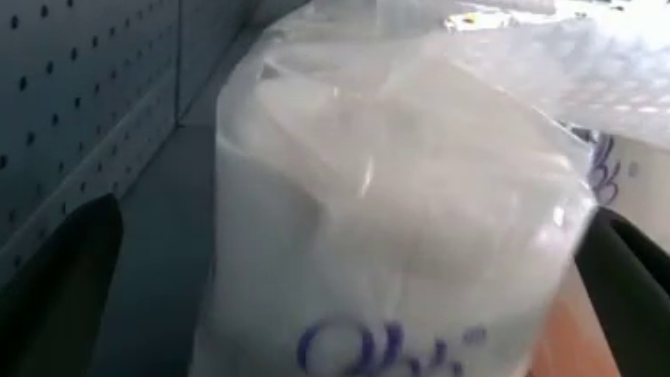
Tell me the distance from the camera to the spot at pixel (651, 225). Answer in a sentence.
It's about 0.170 m away.
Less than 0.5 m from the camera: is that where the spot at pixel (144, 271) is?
Yes.
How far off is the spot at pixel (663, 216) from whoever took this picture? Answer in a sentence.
I'd estimate 0.167 m.
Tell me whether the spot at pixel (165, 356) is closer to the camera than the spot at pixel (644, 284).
No.
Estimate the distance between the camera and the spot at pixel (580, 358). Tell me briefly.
Roughly 0.194 m.
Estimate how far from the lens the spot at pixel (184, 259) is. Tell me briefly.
Close to 0.352 m.
